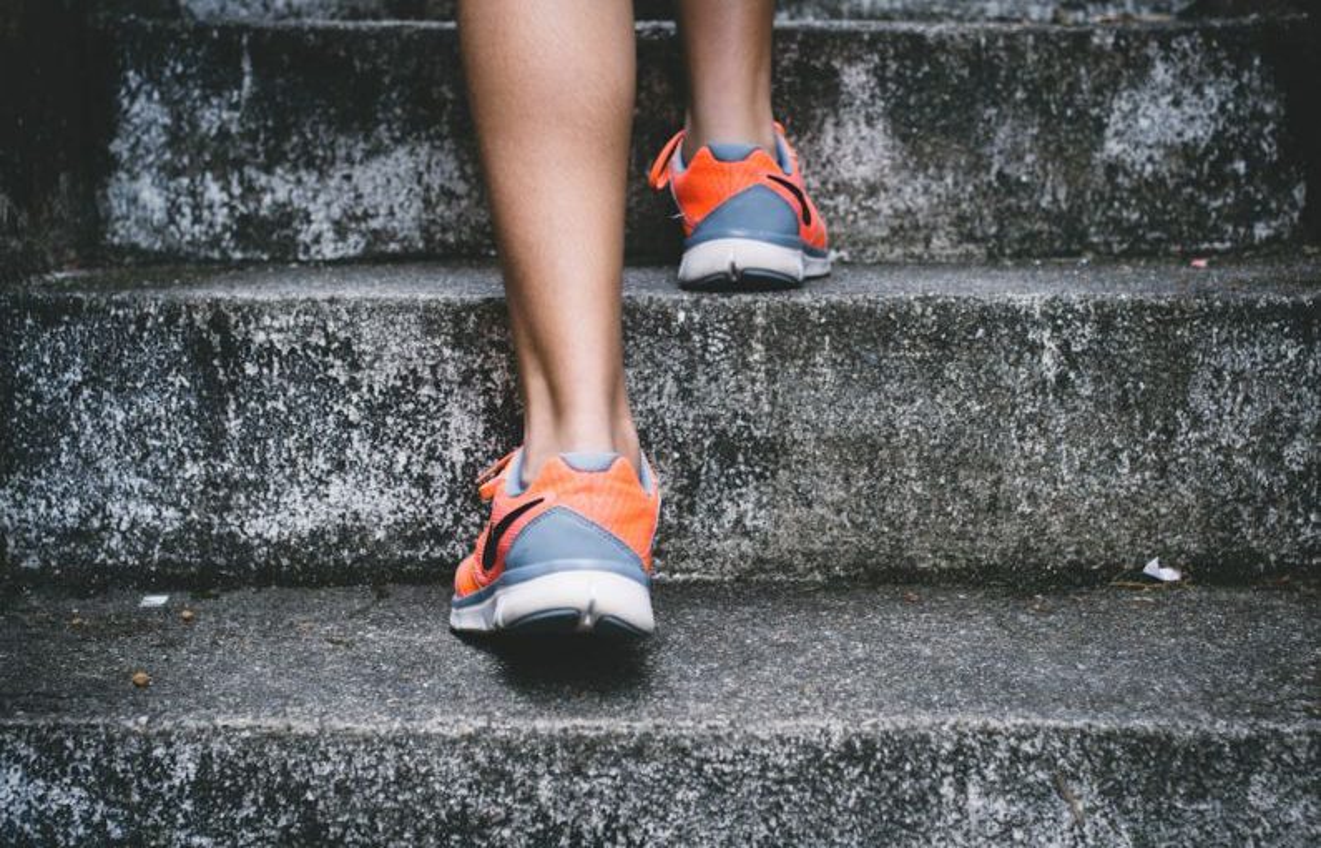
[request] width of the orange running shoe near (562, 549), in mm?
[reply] That'd be about 103 millimetres.
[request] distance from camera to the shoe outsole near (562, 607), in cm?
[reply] The depth is 70.9 centimetres.
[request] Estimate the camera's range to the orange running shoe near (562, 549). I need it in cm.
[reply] Maybe 71.5 centimetres.
